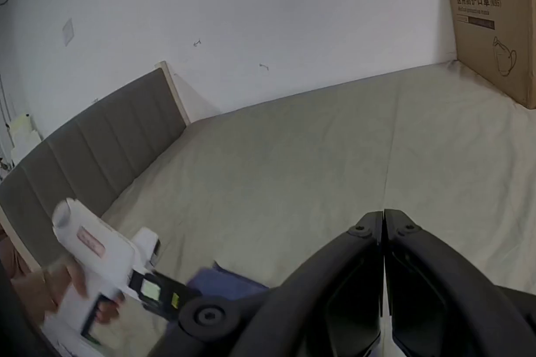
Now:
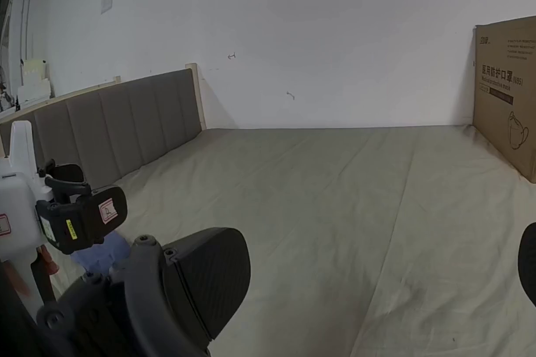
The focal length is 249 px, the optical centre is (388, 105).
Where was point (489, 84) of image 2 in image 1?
[467, 13]
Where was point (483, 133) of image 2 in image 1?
[469, 66]
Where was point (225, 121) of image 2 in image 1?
[208, 110]
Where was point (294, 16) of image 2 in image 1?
out of view
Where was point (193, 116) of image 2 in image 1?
[174, 114]
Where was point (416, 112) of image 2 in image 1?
[396, 57]
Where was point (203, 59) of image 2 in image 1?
[171, 56]
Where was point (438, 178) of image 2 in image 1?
[428, 118]
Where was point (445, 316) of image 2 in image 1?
hidden
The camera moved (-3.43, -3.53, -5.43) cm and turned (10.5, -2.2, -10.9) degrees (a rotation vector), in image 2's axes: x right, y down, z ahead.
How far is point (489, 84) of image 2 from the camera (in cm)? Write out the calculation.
Match in image 1: (467, 13)
Lens distortion: too large to triangulate
Depth ≈ 100.6 cm
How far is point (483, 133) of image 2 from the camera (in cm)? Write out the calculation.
Match in image 1: (469, 66)
Lens distortion: small
Corrected for the turn = (469, 66) rotated by (-10.5, 2.2, 10.9) degrees = (481, 128)
Shift in y = 128 − 133 = -5 px, too small to triangulate
Depth ≈ 108.7 cm
